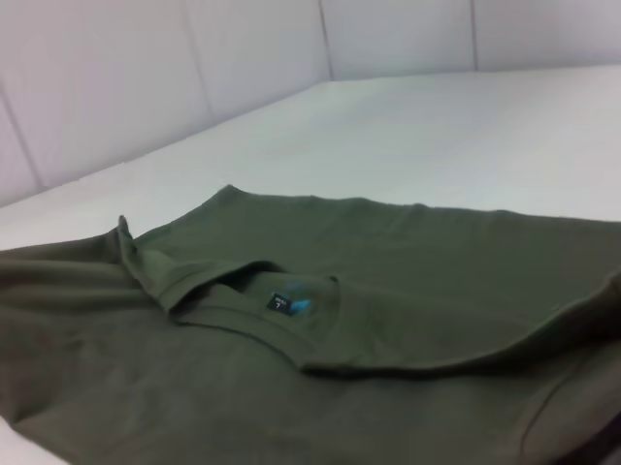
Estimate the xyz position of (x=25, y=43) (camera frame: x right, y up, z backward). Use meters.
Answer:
(-0.435, 0.288, -0.888)

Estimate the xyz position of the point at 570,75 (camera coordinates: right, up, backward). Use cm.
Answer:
(43.9, 27.7, -102.7)

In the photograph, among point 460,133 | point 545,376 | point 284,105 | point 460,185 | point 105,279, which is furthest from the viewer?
point 284,105

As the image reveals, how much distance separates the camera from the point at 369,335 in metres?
0.400

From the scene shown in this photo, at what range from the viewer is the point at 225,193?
0.734m

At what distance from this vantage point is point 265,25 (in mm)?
1247

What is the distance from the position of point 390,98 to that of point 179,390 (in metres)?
0.859

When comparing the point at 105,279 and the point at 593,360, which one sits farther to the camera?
the point at 105,279

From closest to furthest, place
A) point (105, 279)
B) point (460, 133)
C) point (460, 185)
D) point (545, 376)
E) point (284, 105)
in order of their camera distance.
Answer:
point (545, 376), point (105, 279), point (460, 185), point (460, 133), point (284, 105)

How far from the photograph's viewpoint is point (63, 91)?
0.945m

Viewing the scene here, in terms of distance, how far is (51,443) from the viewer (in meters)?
0.359

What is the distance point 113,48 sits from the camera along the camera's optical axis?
39.26 inches

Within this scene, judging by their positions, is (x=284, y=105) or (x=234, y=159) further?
(x=284, y=105)

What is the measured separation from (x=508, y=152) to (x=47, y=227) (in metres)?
0.599

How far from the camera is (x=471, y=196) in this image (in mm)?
607

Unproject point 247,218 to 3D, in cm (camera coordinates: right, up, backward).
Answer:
(-7.7, 1.9, -65.8)

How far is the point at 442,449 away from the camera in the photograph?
0.302 m

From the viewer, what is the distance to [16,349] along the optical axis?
0.464 m

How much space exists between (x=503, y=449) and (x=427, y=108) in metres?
0.771

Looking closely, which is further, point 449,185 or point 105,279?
point 449,185

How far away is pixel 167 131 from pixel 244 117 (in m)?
0.175

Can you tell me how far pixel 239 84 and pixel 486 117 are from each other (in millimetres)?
553

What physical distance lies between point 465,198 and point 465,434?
33.9cm
